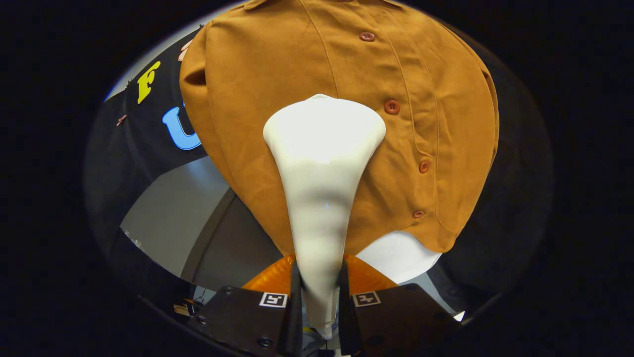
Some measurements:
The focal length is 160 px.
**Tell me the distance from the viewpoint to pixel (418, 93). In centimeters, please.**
11.9

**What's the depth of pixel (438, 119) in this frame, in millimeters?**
132

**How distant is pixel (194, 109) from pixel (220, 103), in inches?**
1.9

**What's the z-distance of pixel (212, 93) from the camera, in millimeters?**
125

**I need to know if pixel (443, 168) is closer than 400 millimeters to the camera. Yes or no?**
Yes.

